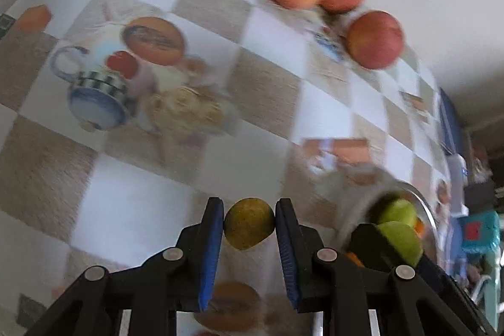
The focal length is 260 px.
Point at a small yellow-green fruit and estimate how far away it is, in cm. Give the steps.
Position in the image: (249, 223)
Opposite edges: (226, 241), (269, 205)
Apparent size = sqrt((269 - 226)^2 + (241 - 205)^2) = 56 px
Real size: about 2.7 cm
Distance = focal length * real size / apparent size = 260 * 2.7 / 56 = 12.5 cm
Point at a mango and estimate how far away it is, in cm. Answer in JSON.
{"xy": [403, 237], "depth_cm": 12.5}
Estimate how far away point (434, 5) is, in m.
0.333
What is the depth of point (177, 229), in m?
0.155
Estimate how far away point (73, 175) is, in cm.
13.3
